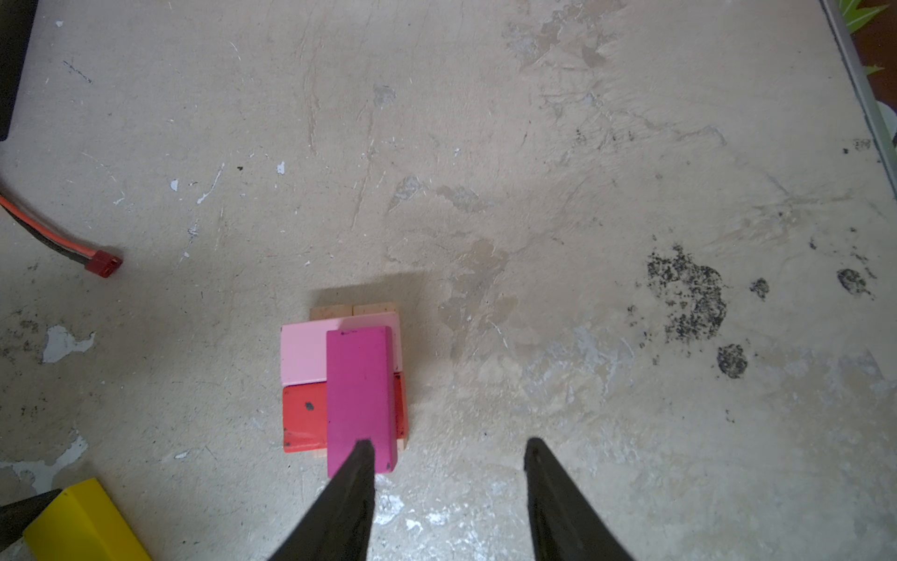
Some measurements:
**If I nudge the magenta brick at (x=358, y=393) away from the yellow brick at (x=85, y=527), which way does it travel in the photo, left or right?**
Right

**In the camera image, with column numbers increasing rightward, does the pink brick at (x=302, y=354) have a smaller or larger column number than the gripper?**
Smaller

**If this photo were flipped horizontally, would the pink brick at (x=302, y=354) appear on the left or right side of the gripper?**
Right

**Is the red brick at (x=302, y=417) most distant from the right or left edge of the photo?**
Right

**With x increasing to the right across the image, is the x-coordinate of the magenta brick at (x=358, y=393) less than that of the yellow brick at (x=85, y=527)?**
No

